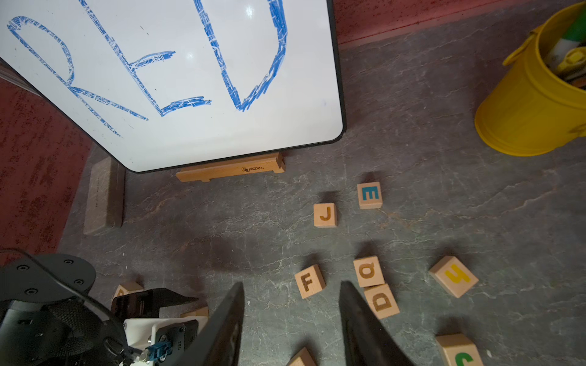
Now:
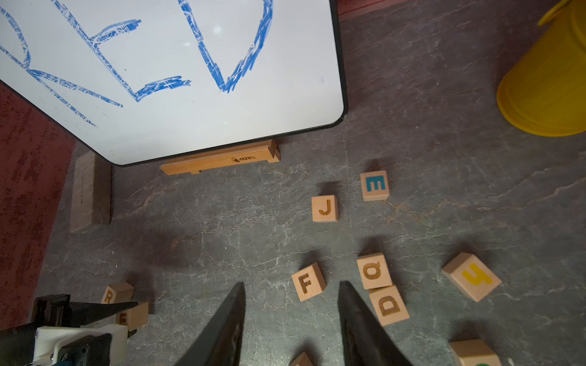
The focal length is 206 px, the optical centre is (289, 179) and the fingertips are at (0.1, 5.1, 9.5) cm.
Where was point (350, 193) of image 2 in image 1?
[347, 202]
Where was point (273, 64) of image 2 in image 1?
[284, 90]
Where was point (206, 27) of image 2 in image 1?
[229, 58]
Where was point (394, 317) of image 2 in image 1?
[386, 312]
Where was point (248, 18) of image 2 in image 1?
[264, 53]
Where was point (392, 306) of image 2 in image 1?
[384, 302]
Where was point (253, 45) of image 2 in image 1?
[268, 74]
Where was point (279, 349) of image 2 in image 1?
[281, 345]
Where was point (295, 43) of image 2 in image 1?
[303, 73]
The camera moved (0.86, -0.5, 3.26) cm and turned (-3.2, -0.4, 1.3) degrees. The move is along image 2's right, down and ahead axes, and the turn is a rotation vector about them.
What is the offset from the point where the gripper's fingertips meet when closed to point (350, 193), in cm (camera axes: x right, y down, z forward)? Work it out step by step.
In image 1: (347, 202)
Lens distortion: small
Without the rotation = (347, 202) rotated by (3.2, 0.4, -1.3) degrees = (349, 189)
Disparity in y = 189 - 193 = -4 px, too small to triangulate
Estimated depth ≈ 27.8 cm
Right of the camera = (x - centre x) * depth / focal length = (350 - 289) * 27.8 / 206 = 8.2 cm
Down from the camera = (y - centre y) * depth / focal length = (193 - 179) * 27.8 / 206 = 1.9 cm
Offset = (right, down, depth) - fingertips = (8.2, 1.9, 27.8) - (0.1, 5.1, 9.5) = (8.1, -3.2, 18.3) cm
Would closing now pinch that exact spot? no
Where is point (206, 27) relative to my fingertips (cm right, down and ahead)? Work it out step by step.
In image 1: (229, 58)
Lens distortion: small
Without the rotation = (229, 58) rotated by (3.2, 0.4, -1.3) degrees = (226, 44)
Disparity in x = 226 - 206 = 20 px
Pixels from centre = 226 - 289 = -63 px
Depth = (focal length * move right - pixels from centre * move ahead) / disparity = (206 * 0.86 - (-63) * 3.26) / 20 = (177.16 - (-205.38)) / 20 = 382.54 / 20 = 19.1 cm
Right of the camera ≈ -7.8 cm
Down from the camera ≈ -13.2 cm
Offset = (right, down, depth) - fingertips = (-7.8, -13.2, 19.1) - (0.1, 5.1, 9.5) = (-7.9, -18.3, 9.6) cm
Would closing now pinch that exact spot? no
